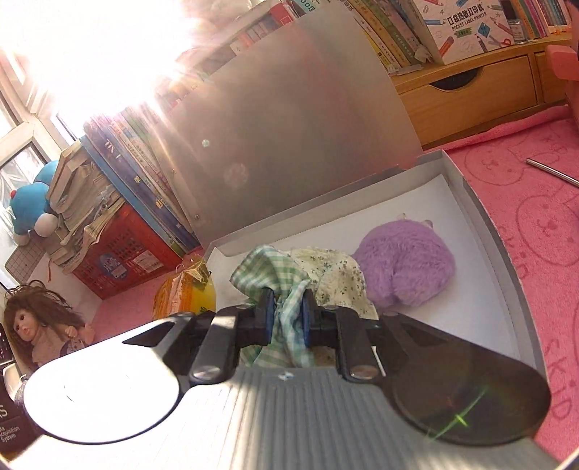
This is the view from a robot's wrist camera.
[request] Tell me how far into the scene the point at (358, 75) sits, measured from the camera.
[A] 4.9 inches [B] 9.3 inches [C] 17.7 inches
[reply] B
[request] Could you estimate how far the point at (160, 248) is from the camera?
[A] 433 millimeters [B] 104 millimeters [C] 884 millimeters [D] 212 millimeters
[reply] A
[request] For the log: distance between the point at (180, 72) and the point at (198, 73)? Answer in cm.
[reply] 2.7 centimeters
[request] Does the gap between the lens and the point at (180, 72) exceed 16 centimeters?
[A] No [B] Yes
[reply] B
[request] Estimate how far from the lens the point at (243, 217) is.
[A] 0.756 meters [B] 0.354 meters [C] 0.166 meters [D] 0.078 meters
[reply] B
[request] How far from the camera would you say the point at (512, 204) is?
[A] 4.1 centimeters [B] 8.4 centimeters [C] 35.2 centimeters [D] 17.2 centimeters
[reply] D
